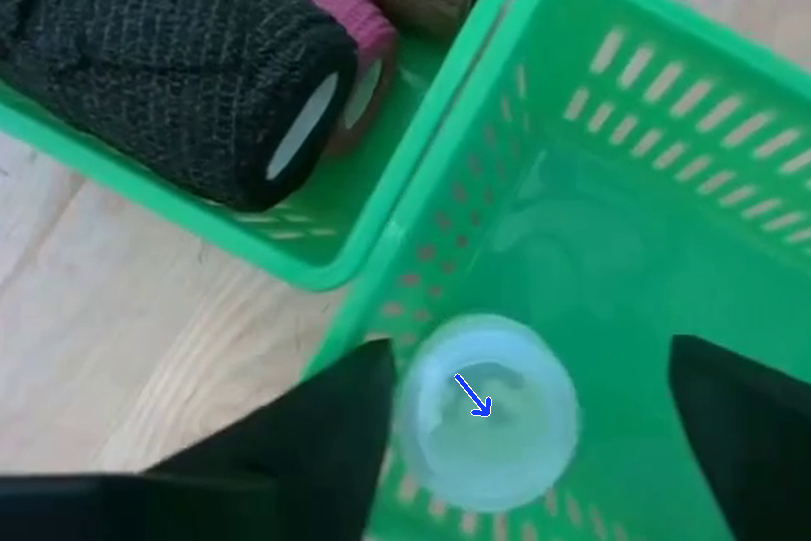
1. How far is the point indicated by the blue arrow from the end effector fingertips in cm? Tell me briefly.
Close to 1.8cm.
